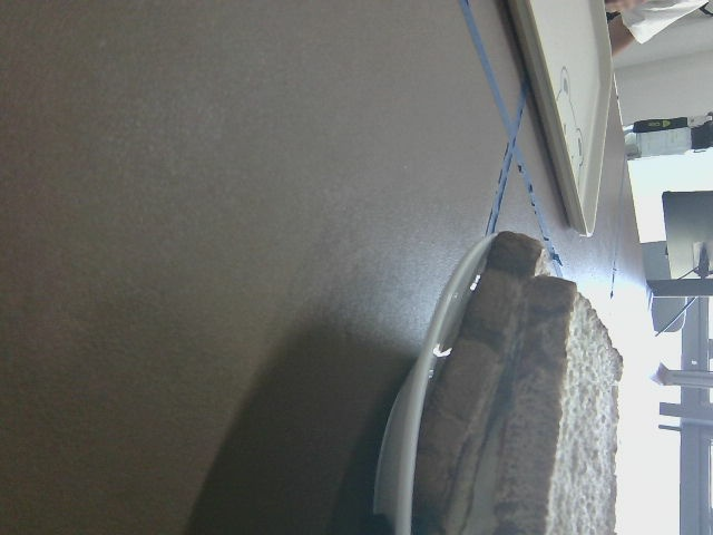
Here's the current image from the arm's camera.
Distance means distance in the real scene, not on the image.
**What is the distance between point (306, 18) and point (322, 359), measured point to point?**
About 10.3 centimeters.

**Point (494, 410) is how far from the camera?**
About 15.2 centimeters.

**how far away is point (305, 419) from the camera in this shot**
About 15.3 centimeters.

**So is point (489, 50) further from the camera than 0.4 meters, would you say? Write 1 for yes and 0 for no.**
0

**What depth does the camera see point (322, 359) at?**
About 16.0 centimeters.

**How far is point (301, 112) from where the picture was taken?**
About 15.3 centimeters.

